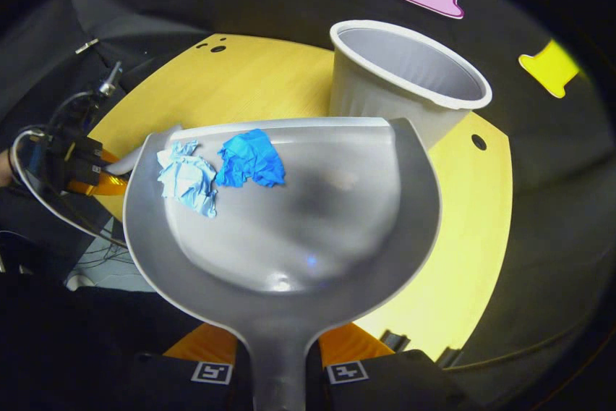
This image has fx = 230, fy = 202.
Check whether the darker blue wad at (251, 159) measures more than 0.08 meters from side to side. No.
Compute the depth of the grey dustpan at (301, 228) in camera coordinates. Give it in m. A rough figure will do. 0.16 meters.
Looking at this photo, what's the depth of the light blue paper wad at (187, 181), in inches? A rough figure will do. 6 inches.
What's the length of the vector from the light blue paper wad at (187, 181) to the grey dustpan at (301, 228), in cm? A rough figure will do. 9 centimeters.
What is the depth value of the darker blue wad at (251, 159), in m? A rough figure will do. 0.17 meters.
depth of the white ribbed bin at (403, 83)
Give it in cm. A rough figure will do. 13 centimeters.
